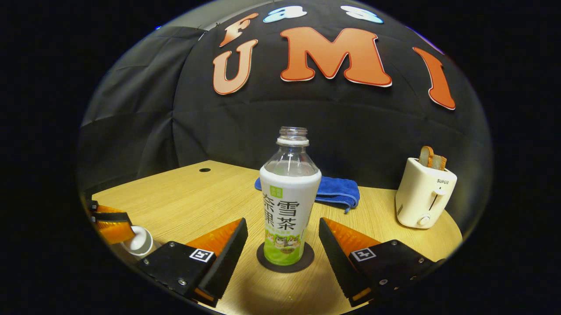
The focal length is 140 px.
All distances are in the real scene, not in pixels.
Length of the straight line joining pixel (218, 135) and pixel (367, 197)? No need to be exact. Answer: 684 mm
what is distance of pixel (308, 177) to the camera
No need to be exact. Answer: 111 mm
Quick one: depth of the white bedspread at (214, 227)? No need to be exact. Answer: Not in the image
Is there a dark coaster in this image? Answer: Yes
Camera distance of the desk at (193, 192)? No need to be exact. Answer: 396 mm
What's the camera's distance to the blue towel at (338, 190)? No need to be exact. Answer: 349 mm
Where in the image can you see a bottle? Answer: (289, 205)
